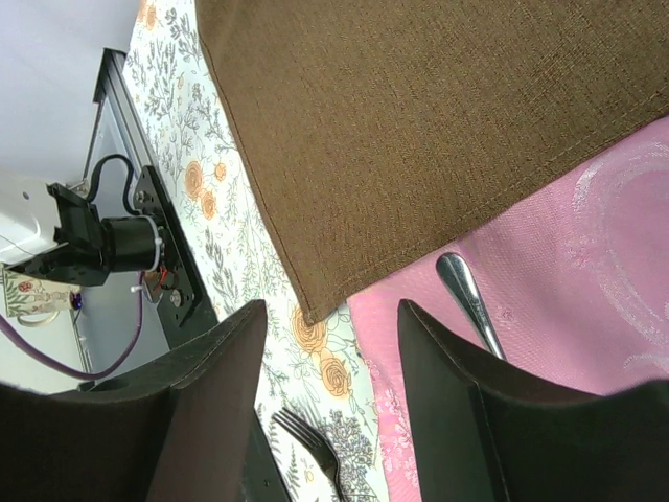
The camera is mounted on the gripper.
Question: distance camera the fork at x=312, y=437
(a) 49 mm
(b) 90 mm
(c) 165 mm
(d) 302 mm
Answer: d

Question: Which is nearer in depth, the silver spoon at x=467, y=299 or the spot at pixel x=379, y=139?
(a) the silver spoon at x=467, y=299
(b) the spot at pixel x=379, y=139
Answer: a

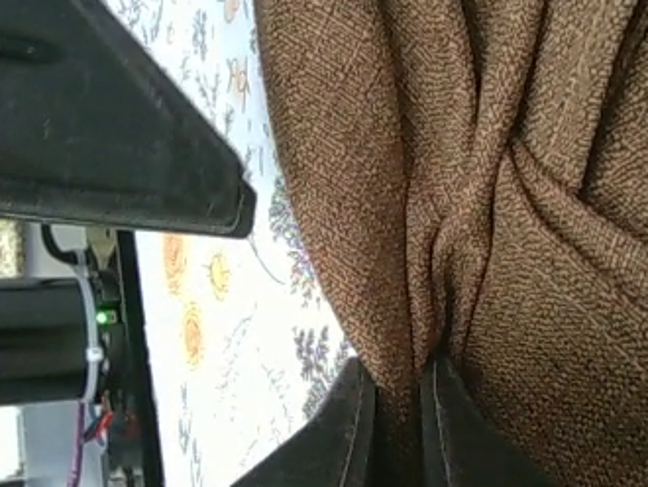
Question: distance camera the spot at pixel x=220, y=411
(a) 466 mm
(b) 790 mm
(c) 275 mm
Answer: c

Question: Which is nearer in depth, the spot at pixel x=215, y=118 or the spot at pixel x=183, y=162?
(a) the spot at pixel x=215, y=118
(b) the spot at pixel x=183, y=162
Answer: b

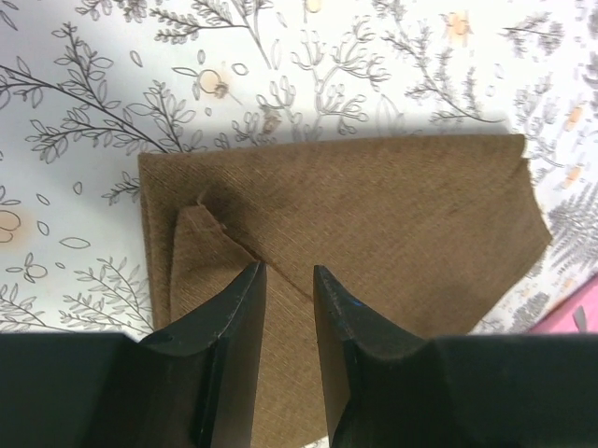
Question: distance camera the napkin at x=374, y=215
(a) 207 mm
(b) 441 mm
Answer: a

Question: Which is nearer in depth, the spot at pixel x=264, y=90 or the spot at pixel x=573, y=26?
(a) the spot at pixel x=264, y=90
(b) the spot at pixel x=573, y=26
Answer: a

